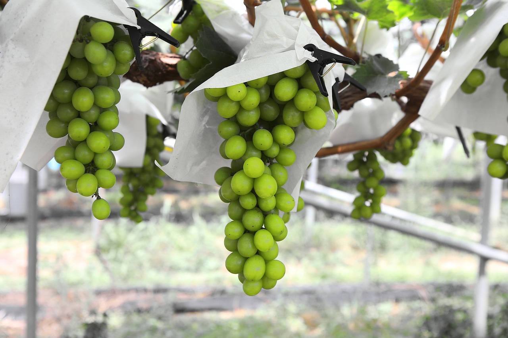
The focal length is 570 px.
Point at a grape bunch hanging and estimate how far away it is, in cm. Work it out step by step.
Position in the image: (261, 167)
Edge pixels: (247, 293), (275, 73)
Size in pixels = sqrt((275 - 247)**2 + (293 - 73)**2) = 222 px
Physical size ~ 24.8 cm
Depth = focal length * physical size / size in pixels = 570 * 24.8 / 222 = 63.7 cm
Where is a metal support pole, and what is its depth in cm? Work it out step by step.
Position in the image: (486, 223)
Edge pixels: (478, 337), (489, 159)
Size in pixels = sqrt((489 - 478)**2 + (337 - 159)**2) = 178 px
Physical size ~ 69.8 cm
Depth = focal length * physical size / size in pixels = 570 * 69.8 / 178 = 223.5 cm
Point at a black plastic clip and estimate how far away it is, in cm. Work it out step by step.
Position in the image: (146, 32)
Edge pixels: (124, 25), (177, 47)
Size in pixels = sqrt((177 - 124)**2 + (47 - 25)**2) = 57 px
Physical size ~ 6.2 cm
Depth = focal length * physical size / size in pixels = 570 * 6.2 / 57 = 62.0 cm
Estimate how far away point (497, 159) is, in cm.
74.5
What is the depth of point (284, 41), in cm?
66.3
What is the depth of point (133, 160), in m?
1.086
